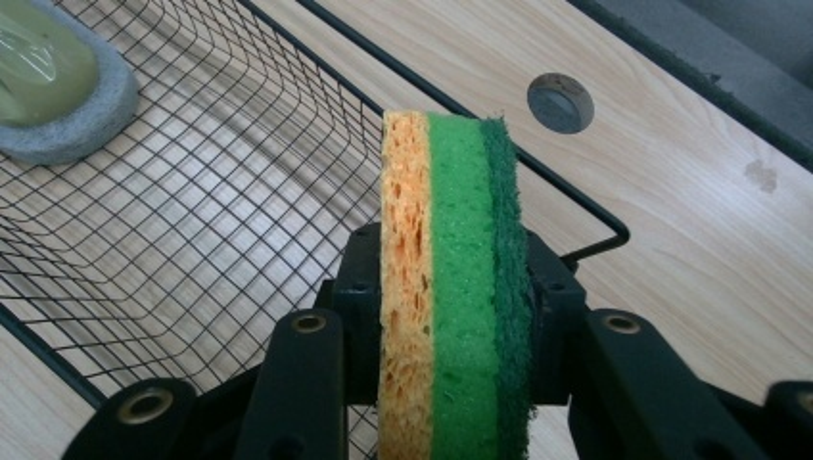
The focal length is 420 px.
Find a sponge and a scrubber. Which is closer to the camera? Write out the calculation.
Sponge: at (455, 311), depth ~ 7.1 cm
Scrubber: at (69, 89), depth ~ 20.7 cm
Compare the depths: 7.1 < 20.7
Answer: sponge
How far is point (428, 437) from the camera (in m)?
0.067
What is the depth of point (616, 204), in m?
0.269
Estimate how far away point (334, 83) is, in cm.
26.3
